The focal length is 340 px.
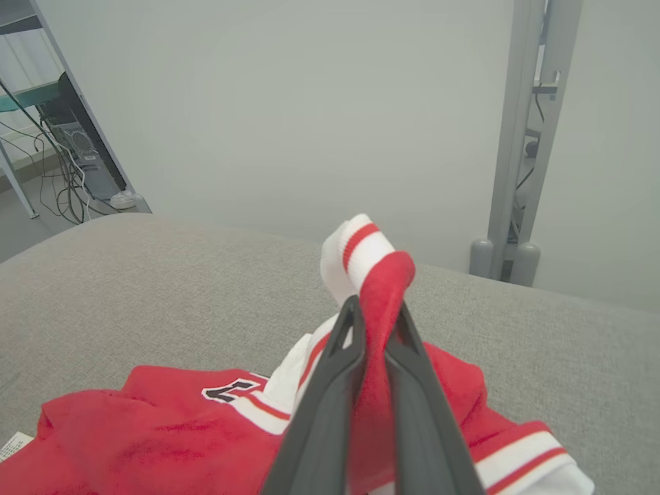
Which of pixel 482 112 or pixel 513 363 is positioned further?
pixel 482 112

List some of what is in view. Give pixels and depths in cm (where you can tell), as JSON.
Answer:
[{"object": "grey post", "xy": [514, 137], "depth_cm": 48.3}, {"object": "garment", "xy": [157, 433]}, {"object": "white label", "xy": [9, 448]}]

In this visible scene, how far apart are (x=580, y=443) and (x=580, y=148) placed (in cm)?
41.9

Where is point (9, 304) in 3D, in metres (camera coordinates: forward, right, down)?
(0.418, -0.369, 0.066)

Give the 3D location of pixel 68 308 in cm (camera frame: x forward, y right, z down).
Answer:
(38.4, -27.7, 6.6)

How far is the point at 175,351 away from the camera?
0.298 m

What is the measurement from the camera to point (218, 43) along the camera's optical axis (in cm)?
65.3

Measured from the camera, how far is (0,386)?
0.999ft

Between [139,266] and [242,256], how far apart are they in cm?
12.6

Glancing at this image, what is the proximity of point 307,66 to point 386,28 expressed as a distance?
0.149m

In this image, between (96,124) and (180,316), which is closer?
(180,316)

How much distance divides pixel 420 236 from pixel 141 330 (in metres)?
0.489

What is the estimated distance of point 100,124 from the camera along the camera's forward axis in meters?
0.956

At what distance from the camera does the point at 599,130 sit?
419 mm

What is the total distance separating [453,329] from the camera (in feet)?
0.881

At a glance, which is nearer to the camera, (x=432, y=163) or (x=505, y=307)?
(x=505, y=307)

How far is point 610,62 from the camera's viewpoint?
1.245 ft

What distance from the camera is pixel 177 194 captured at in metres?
0.981
